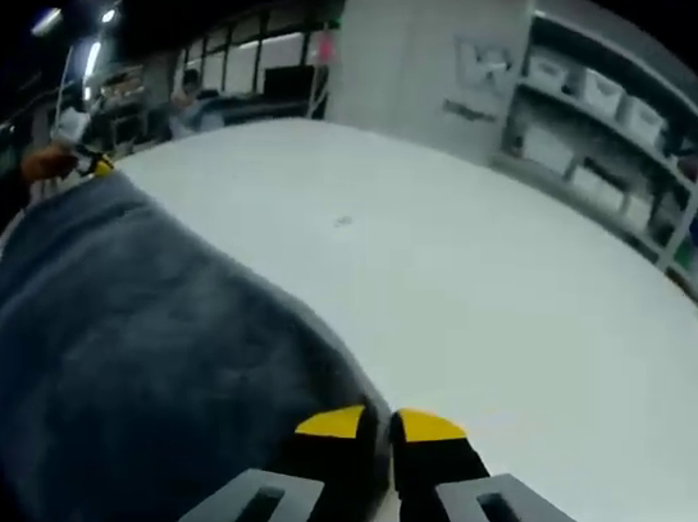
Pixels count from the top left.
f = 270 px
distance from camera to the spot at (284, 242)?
Approximately 9.0 inches.
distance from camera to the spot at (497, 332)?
Approximately 6.6 inches.
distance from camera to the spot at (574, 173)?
Approximately 54.2 inches.
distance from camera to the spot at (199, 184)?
Approximately 13.1 inches.
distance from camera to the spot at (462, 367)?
Approximately 5.6 inches.
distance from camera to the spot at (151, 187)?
Approximately 13.0 inches.
